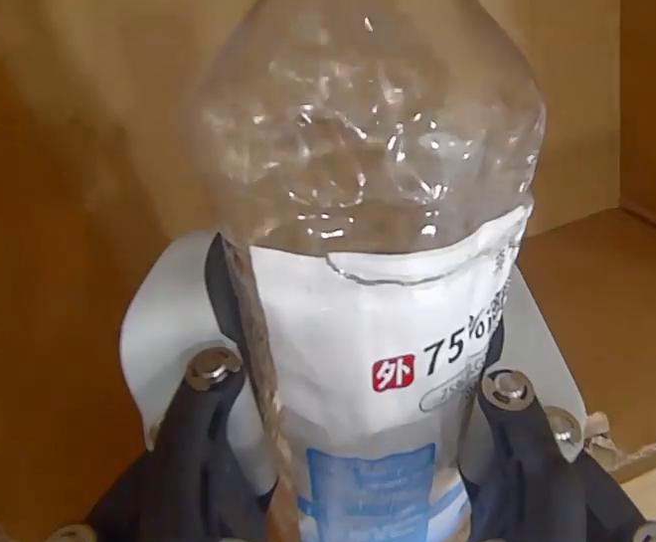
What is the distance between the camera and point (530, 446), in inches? About 3.0 in from the camera.
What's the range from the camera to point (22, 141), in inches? It's about 8.3 in away.
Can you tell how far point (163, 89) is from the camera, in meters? It's 0.219 m away.
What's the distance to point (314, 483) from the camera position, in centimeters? 10.3 cm or so.
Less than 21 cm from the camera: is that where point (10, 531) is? yes
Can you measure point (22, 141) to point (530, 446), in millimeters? Somewhere around 229 mm.
